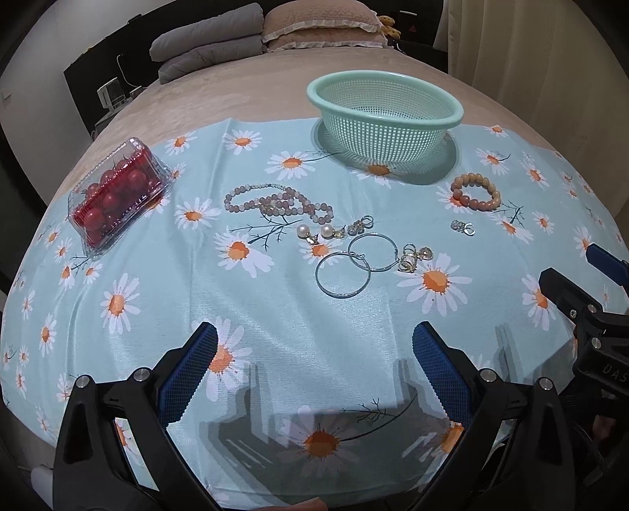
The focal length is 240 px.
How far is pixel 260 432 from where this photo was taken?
0.133 m

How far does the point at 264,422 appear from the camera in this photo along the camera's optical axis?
0.137 m

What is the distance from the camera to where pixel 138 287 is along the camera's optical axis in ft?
0.621

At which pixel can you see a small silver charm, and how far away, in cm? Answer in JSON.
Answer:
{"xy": [464, 227], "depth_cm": 21.9}

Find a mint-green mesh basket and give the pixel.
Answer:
(383,100)

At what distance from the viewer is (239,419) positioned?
5.39 inches

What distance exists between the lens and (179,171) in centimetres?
28.9

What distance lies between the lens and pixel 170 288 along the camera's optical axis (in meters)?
0.188

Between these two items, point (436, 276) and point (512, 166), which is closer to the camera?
point (436, 276)

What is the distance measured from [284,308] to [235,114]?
0.384 metres

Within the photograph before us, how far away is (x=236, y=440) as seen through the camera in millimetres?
129

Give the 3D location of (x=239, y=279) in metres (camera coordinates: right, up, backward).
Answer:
(-0.062, -0.019, -0.193)

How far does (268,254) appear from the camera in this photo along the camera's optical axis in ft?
0.680

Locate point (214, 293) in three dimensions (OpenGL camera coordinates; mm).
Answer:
(-81, -31, -185)

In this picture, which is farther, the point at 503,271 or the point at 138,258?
the point at 138,258

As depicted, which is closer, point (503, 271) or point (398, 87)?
point (503, 271)

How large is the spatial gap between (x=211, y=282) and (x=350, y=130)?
20.9cm

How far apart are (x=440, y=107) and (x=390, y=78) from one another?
100 mm

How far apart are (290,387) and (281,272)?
91mm

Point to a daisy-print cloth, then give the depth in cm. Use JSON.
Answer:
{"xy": [275, 315], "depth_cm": 17.6}

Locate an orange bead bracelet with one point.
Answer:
[476,193]

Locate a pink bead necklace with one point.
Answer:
(275, 203)
